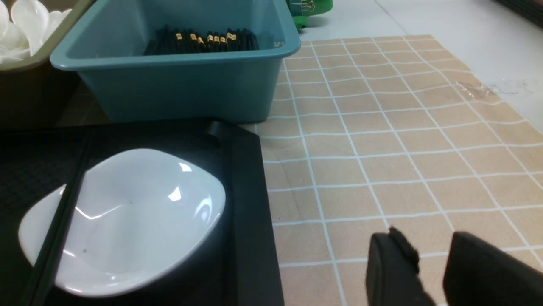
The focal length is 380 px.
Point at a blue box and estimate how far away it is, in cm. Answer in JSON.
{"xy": [212, 85], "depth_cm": 38.1}
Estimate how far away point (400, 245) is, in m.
0.100
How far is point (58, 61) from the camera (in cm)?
34.6
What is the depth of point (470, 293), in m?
0.090
